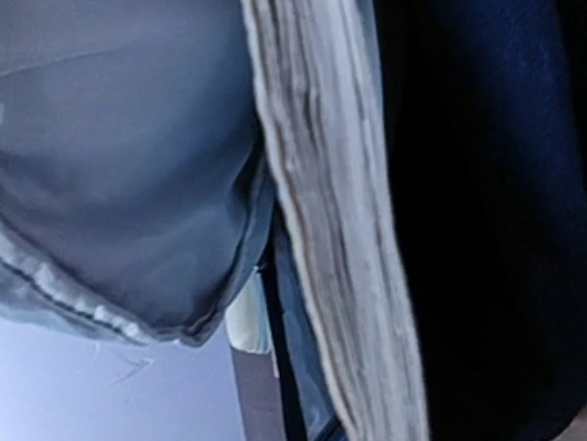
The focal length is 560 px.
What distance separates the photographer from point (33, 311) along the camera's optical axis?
17.1 centimetres

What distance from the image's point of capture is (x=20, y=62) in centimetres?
12.4

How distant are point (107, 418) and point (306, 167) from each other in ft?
2.816

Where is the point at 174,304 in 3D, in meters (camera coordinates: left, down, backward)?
(0.048, 0.033, -0.217)

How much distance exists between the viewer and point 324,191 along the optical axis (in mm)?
62

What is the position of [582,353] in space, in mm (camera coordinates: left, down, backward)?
(-54, 26, -93)

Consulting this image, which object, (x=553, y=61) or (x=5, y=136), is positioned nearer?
(x=553, y=61)

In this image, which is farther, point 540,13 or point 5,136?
point 5,136

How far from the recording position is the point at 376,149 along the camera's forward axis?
0.060 metres

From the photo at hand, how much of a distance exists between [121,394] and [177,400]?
8.9 centimetres

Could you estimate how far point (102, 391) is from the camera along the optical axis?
81.3cm

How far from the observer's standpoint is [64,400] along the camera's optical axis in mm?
790

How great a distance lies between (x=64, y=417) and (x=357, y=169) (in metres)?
0.870

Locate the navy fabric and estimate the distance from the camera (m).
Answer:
(548,129), 0.084 m

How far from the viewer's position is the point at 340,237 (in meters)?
0.061

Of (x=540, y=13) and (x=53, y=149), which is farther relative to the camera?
(x=53, y=149)

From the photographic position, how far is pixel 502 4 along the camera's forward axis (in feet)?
0.266
